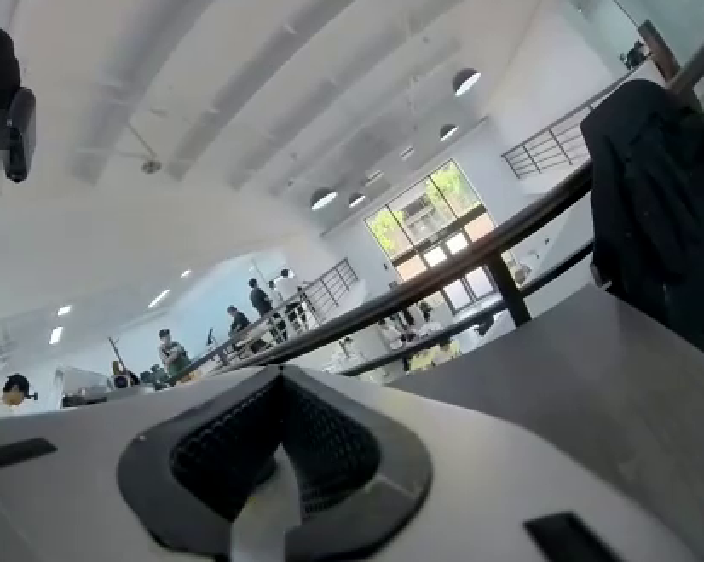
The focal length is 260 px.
Does point (154, 108) sit beyond the 400 centimeters mark from the camera? True or false?
False.
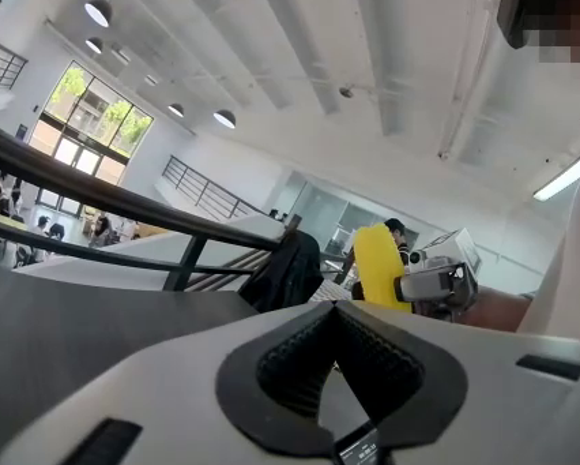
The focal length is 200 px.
Does point (313, 152) sit beyond the 290 centimeters mark from the camera? True or false?
True.
